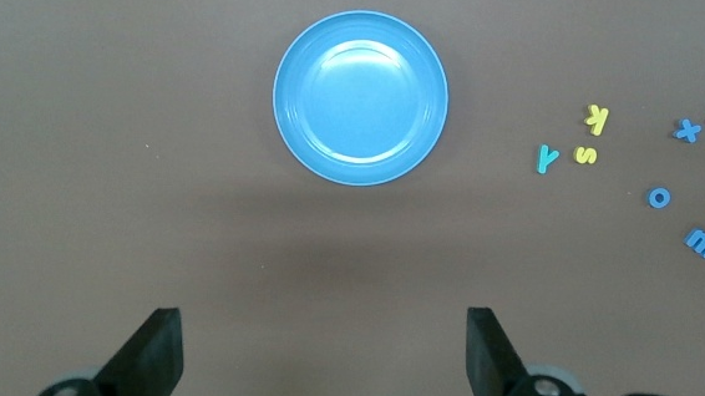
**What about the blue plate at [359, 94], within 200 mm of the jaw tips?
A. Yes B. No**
B

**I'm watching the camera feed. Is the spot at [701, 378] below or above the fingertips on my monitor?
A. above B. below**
B

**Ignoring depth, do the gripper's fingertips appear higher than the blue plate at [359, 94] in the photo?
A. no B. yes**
A

